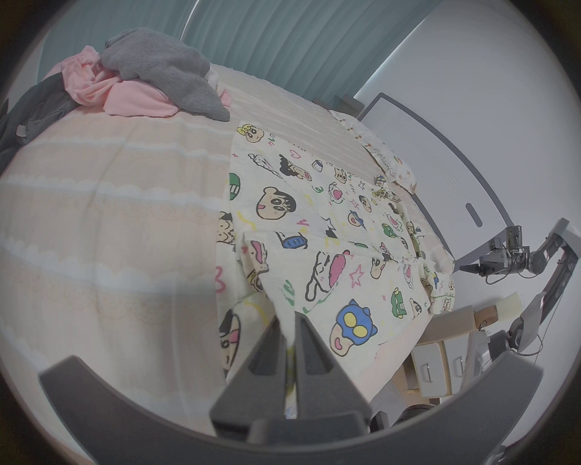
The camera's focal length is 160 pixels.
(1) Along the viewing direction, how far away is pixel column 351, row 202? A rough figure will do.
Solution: Approx. 29 cm
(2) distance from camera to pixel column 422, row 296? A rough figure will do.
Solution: Approx. 22 cm
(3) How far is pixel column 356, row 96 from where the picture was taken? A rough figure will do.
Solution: Approx. 124 cm
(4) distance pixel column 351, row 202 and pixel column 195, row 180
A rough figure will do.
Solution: Approx. 26 cm
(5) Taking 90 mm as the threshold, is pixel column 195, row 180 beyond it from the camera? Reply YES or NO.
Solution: YES
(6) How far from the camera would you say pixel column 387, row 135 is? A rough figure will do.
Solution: Approx. 101 cm
